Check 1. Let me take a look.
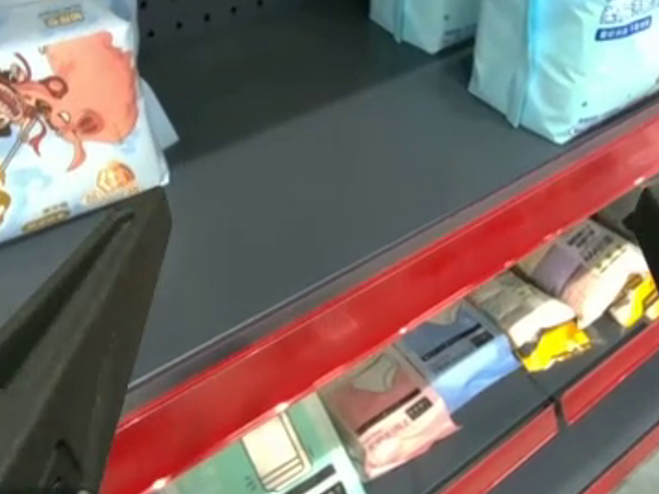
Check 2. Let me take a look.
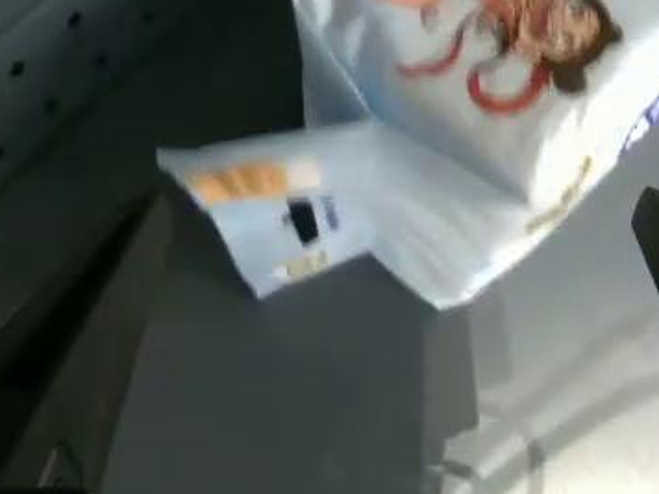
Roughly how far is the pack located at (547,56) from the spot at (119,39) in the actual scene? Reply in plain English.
The actual distance between the pack located at (547,56) and the spot at (119,39) is close to 19 cm.
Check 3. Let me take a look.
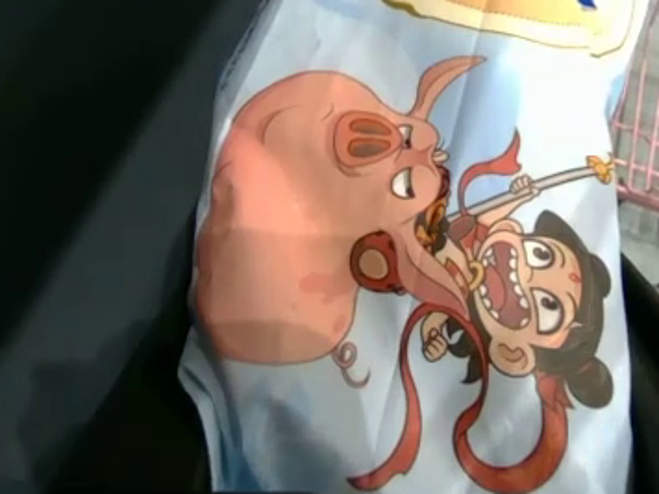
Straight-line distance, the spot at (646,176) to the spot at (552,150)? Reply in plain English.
The direct distance between the spot at (646,176) and the spot at (552,150) works out to 129 cm.
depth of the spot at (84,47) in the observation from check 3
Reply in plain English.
The image puts the spot at (84,47) in the observation from check 3 at a depth of 25 cm.
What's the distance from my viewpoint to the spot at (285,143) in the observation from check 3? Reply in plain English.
The camera is separated from the spot at (285,143) in the observation from check 3 by 10 cm.
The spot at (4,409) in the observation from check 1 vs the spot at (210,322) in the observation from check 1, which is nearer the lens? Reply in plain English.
In the comparison between the spot at (4,409) in the observation from check 1 and the spot at (210,322) in the observation from check 1, the closer to the camera is the spot at (4,409) in the observation from check 1.
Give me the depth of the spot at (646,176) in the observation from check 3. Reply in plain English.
The range from the camera to the spot at (646,176) in the observation from check 3 is 122 cm.
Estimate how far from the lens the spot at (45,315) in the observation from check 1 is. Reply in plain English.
From where the picture was taken, the spot at (45,315) in the observation from check 1 is about 10 cm away.
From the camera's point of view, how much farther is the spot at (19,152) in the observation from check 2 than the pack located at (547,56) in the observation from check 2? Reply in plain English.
Measured from the camera, the spot at (19,152) in the observation from check 2 sits behind the pack located at (547,56) in the observation from check 2 by 13 cm.
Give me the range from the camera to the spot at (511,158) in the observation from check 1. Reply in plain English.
The scene depth at the spot at (511,158) in the observation from check 1 is 38 cm.
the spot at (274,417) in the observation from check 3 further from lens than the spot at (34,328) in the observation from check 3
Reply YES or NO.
NO.
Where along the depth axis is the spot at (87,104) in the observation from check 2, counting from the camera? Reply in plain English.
Measured from the camera, the spot at (87,104) in the observation from check 2 is 26 cm away.
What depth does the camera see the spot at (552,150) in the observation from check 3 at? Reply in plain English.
The scene depth at the spot at (552,150) in the observation from check 3 is 10 cm.
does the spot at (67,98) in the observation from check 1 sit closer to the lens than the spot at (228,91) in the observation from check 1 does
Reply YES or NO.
YES.
